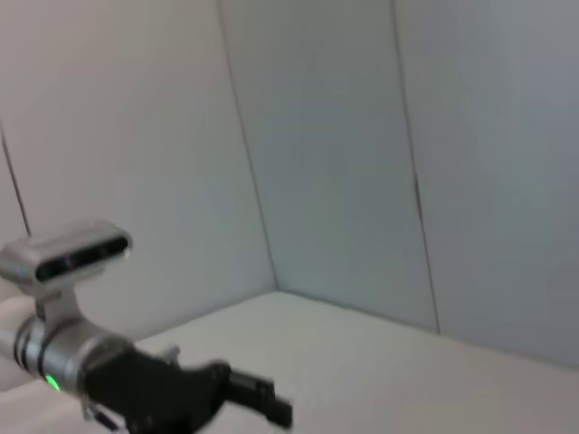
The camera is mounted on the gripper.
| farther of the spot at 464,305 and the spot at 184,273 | the spot at 184,273 |
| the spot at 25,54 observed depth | 0.752 metres |
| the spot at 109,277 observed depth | 0.828 metres |
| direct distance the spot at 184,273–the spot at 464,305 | 0.456 metres |
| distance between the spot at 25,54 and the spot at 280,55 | 0.347 metres |
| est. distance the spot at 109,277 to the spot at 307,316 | 0.303 metres |
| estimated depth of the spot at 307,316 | 0.828 metres |
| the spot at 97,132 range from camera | 0.803 metres |
